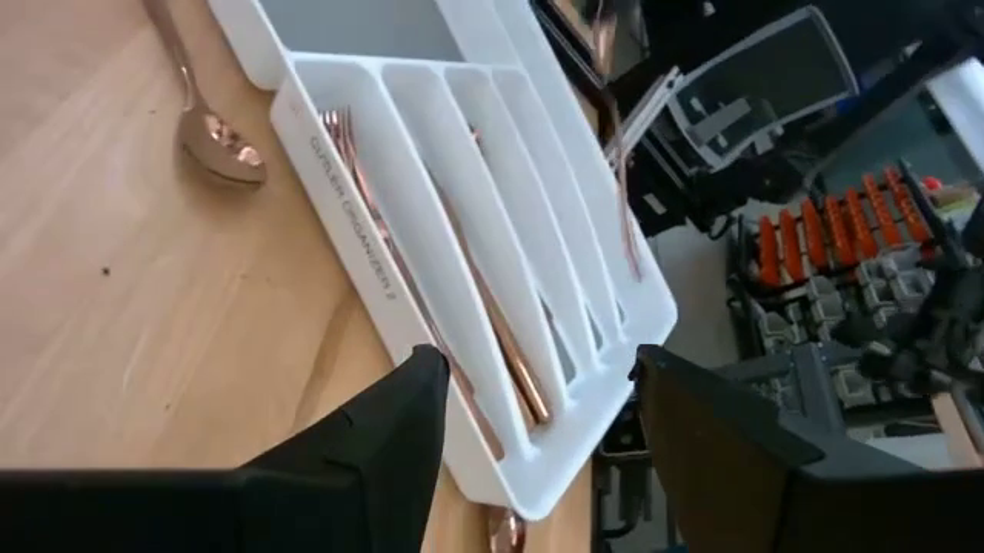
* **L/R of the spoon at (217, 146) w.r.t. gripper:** Left
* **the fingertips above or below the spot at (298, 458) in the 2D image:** Above
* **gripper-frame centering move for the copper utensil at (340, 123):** Left 0.098 m, up 0.044 m
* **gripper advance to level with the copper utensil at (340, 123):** 0.196 m
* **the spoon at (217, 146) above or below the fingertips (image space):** Above
